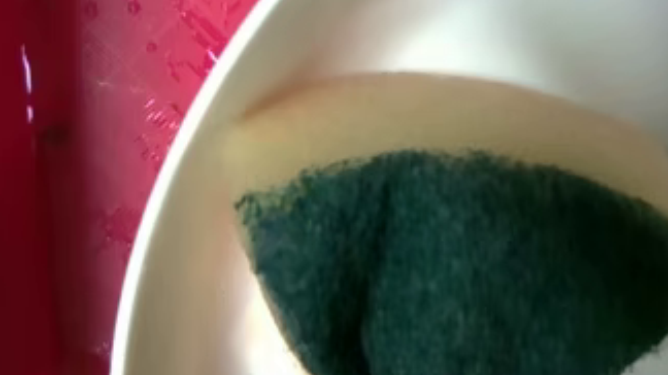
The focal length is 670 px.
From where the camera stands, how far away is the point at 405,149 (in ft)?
0.28

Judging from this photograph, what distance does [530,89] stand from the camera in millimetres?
88

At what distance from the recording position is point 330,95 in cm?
8.8

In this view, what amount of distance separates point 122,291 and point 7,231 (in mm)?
16

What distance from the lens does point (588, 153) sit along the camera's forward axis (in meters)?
0.09

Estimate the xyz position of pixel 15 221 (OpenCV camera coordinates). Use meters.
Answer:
(-0.040, 0.005, 0.094)

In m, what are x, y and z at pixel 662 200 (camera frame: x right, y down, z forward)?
(0.048, 0.002, 0.092)

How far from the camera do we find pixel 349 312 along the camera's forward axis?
82 mm

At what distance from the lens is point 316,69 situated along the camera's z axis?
88 millimetres

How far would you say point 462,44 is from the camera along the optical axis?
0.286 feet

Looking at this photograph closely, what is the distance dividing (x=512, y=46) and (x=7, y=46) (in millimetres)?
63

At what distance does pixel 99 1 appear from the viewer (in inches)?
3.63

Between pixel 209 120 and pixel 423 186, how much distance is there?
0.03 meters

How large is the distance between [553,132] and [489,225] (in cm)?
1.8

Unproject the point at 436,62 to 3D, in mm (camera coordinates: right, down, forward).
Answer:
(14, -16, 88)

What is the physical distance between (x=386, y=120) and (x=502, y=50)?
0.02m

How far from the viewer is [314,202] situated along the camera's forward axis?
0.275 feet
